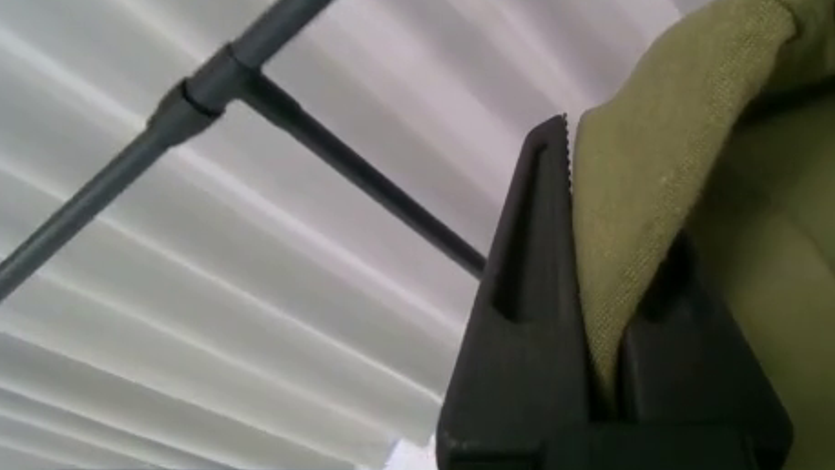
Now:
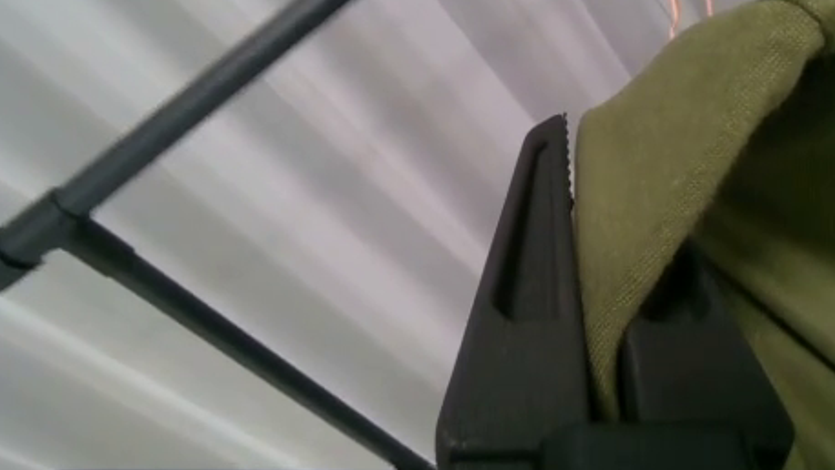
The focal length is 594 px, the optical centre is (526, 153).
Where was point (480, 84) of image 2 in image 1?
out of view
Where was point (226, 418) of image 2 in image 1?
[368, 262]
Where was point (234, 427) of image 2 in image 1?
[375, 270]
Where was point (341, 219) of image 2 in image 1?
[469, 89]
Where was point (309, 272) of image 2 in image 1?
[438, 138]
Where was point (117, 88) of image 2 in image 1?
out of view
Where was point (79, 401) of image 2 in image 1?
[251, 237]
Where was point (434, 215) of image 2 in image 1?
[558, 89]
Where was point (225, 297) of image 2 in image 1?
[365, 157]
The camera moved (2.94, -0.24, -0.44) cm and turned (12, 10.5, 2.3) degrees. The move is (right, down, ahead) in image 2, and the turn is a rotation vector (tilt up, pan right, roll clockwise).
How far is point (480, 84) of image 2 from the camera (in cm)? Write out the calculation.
Match in image 1: out of view, so can't triangulate
Depth ≈ 111.0 cm
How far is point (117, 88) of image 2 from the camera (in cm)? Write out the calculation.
Match in image 1: out of view, so can't triangulate
Depth ≈ 88.4 cm
